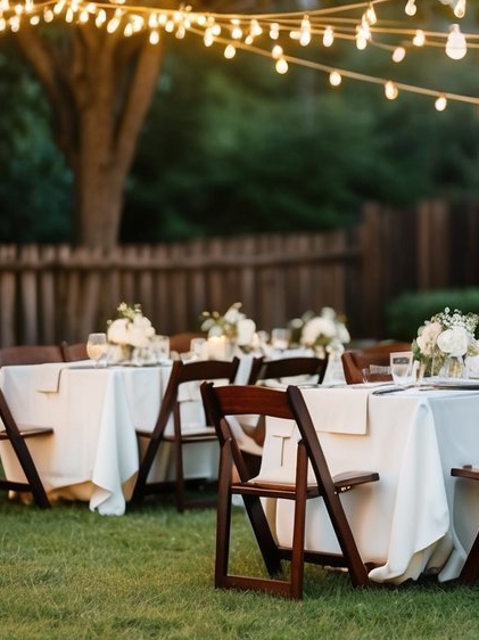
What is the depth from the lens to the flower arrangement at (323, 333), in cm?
1005.5
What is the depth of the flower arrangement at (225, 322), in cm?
984.4
